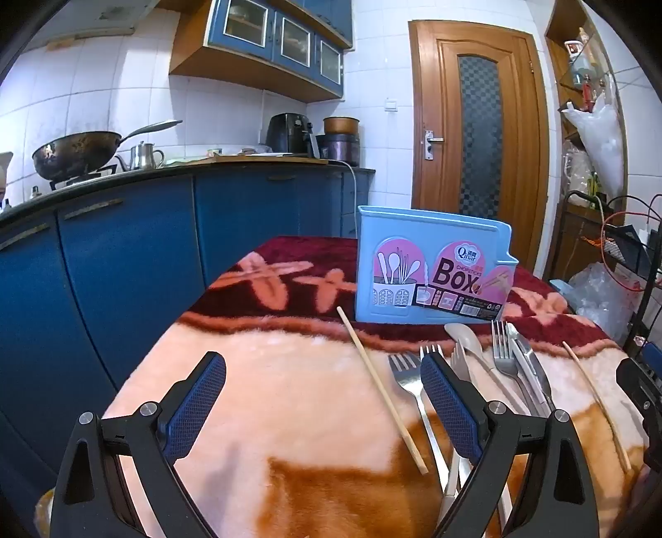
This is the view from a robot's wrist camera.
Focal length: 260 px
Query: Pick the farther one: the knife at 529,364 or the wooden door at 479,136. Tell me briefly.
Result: The wooden door, I'd say.
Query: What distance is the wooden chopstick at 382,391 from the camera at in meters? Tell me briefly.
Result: 0.172 meters.
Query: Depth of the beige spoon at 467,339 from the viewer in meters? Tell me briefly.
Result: Maybe 0.217 meters.
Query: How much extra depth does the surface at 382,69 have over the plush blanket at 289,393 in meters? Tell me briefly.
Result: Looks like 1.034 meters.
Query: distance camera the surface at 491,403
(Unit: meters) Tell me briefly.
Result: 0.066 meters, roughly.
